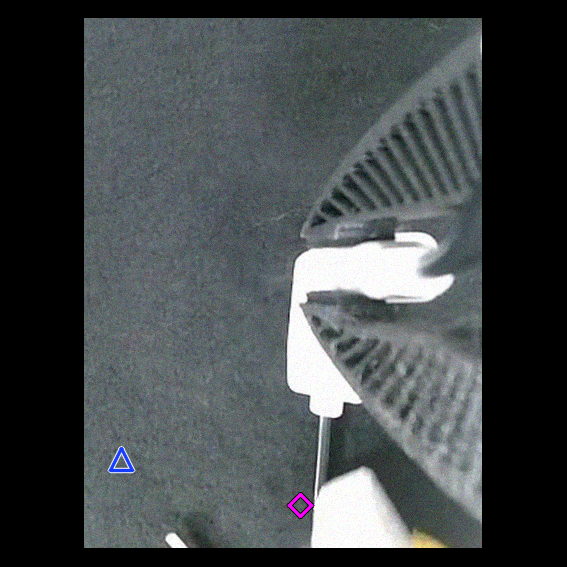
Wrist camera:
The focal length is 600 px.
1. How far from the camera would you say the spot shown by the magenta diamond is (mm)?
228mm
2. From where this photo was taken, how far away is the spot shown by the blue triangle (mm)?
248mm
